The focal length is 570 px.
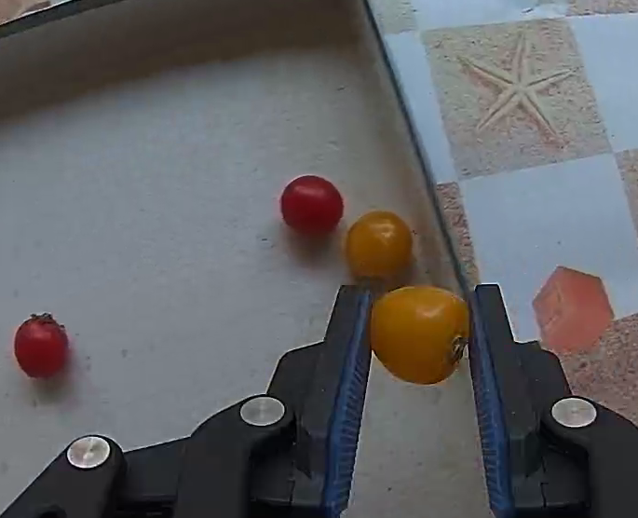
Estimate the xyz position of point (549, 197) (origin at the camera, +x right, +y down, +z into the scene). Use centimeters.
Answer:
(8.5, -2.2, 20.0)

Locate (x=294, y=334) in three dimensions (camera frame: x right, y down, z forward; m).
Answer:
(-0.008, 0.025, 0.190)

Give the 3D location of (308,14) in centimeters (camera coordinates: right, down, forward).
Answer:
(-0.6, -9.3, 20.7)

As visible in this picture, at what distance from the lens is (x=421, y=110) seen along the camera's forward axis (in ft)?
0.675

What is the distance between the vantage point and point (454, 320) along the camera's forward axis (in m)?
0.114

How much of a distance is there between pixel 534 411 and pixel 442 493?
119 millimetres

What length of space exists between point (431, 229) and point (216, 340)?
82mm

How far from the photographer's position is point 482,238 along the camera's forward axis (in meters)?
0.198

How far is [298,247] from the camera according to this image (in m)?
0.195

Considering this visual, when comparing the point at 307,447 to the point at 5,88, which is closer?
the point at 307,447

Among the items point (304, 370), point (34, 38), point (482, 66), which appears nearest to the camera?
point (304, 370)

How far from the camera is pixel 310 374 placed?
0.092 m

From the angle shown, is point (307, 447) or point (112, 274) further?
point (112, 274)

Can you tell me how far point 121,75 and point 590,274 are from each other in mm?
193

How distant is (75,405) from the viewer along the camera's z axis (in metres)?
0.187

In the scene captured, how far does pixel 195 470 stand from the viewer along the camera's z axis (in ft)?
0.232

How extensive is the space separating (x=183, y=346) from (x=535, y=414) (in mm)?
136

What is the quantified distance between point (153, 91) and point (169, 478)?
0.163 metres

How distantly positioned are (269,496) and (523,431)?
35 millimetres

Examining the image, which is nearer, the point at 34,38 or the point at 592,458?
the point at 592,458

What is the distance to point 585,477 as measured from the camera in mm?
67

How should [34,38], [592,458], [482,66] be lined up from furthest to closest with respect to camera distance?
[482,66] > [34,38] > [592,458]

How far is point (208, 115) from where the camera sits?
203 mm
